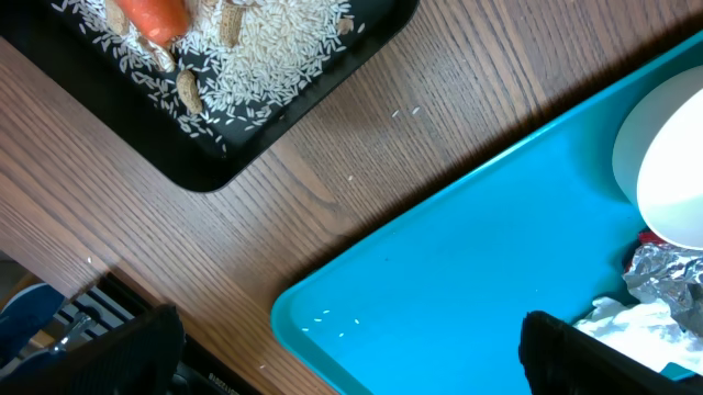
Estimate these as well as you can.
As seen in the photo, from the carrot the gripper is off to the right.
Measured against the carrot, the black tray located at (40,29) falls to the left in the image.
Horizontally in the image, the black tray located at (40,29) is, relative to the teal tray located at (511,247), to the left.
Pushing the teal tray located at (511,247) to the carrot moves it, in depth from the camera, closer
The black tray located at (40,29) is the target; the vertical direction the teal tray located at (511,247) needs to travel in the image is up.
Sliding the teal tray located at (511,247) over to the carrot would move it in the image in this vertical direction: up.
